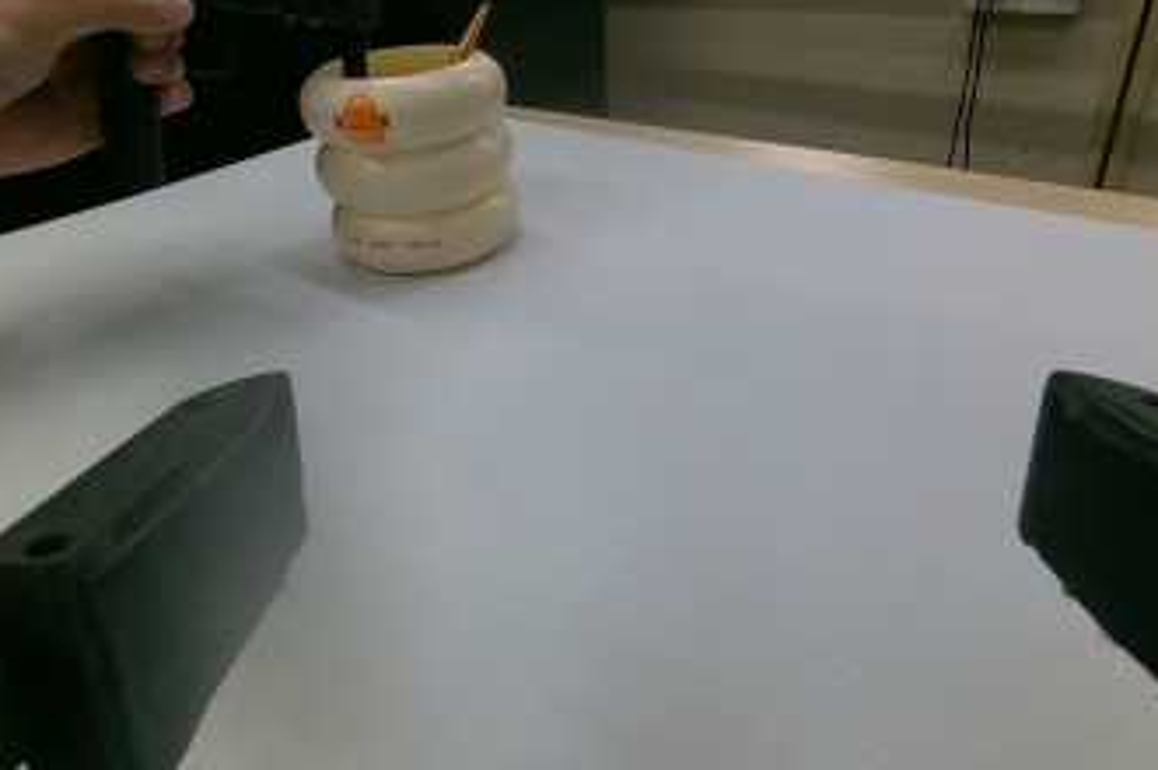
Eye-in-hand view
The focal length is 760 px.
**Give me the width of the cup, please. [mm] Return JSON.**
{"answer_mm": 97}

